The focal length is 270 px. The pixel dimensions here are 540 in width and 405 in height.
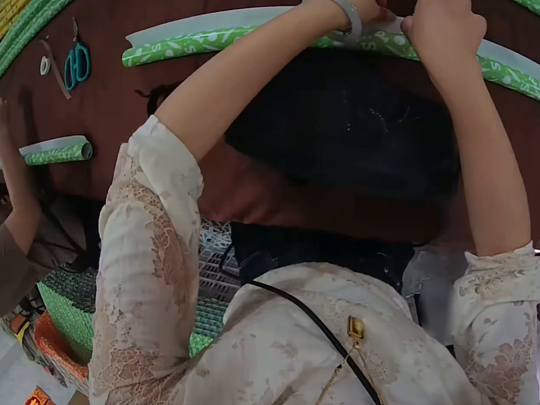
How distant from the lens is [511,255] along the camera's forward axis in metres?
0.177

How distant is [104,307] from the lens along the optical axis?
0.487ft

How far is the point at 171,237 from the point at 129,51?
0.304 meters

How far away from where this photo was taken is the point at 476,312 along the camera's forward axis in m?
0.183

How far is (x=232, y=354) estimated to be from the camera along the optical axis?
174 millimetres

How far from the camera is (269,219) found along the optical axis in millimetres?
369

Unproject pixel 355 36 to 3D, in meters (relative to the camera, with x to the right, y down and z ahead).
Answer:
(0.073, -0.156, 0.201)

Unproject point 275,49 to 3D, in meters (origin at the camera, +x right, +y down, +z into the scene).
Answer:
(0.001, -0.123, 0.189)

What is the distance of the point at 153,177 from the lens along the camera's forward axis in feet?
0.592

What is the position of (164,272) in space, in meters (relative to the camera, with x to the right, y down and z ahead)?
(-0.078, 0.049, 0.177)

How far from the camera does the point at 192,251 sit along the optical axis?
0.213m

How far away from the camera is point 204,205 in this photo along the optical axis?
0.396 metres

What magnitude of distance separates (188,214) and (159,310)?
0.256 ft

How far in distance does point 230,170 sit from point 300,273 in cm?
16.6

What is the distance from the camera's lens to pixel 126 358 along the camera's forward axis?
0.436 ft
